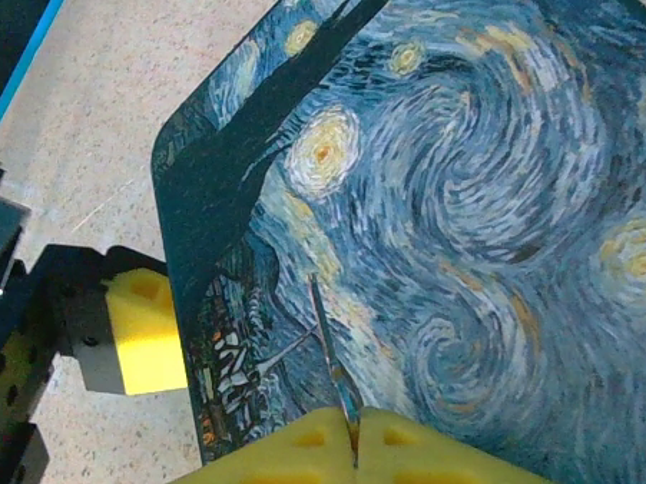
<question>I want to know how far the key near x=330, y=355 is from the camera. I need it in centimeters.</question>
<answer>11.8 cm or so.</answer>
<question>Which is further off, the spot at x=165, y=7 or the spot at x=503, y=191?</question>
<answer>The spot at x=165, y=7 is further away.</answer>
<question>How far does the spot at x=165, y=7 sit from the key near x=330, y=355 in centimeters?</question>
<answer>About 35.7 cm apart.</answer>
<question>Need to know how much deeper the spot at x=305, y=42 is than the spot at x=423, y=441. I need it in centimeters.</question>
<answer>Just about 7.3 cm.</answer>
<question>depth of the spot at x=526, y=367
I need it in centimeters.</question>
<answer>Looks like 9.1 cm.</answer>
